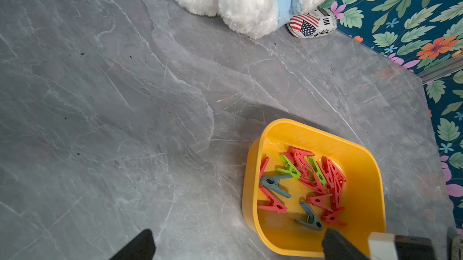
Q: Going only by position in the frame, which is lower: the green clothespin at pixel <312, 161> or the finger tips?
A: In the frame, the finger tips appear lower than the green clothespin at pixel <312, 161>.
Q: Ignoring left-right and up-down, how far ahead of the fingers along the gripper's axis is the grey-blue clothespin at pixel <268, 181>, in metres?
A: 0.162 m from the fingertips.
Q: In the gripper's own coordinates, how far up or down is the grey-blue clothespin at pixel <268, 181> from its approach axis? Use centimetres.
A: Shift 9.8 cm down.
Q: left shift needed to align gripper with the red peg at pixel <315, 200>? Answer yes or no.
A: No.
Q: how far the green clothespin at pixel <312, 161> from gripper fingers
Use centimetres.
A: I estimate 26.6 cm.
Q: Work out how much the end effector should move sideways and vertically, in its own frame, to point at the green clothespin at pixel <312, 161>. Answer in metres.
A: Move 0.130 m to the right and 0.094 m down.
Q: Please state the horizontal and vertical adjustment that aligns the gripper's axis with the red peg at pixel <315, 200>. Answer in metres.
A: The sideways and vertical offset from the gripper's axis to the red peg at pixel <315, 200> is 0.129 m to the right and 0.142 m down.
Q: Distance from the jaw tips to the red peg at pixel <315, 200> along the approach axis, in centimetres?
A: Approx. 16.8 cm.
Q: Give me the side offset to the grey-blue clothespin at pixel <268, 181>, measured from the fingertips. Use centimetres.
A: Approximately 4.3 cm to the right.
